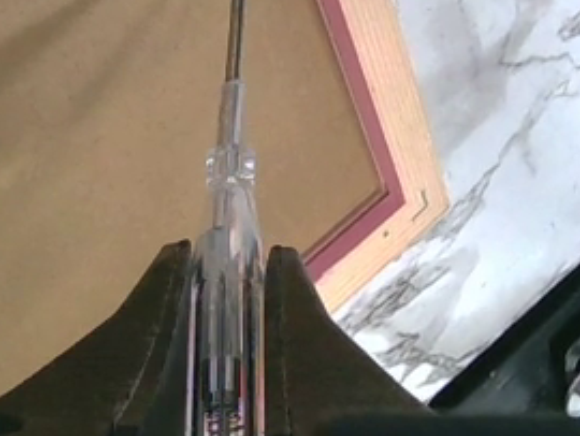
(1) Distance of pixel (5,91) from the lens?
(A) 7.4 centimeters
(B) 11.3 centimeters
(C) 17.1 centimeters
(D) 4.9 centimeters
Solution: C
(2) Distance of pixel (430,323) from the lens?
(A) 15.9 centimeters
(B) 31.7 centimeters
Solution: B
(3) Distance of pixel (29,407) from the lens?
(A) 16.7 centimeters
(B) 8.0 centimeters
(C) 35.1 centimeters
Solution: B
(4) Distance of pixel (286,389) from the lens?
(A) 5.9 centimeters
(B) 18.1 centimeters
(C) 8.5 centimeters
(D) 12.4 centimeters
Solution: C
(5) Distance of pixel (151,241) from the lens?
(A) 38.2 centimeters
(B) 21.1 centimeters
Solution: B
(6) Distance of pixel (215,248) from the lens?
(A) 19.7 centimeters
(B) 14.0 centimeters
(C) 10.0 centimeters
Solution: B
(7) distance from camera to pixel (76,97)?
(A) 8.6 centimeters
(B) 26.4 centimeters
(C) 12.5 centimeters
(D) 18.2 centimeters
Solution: D
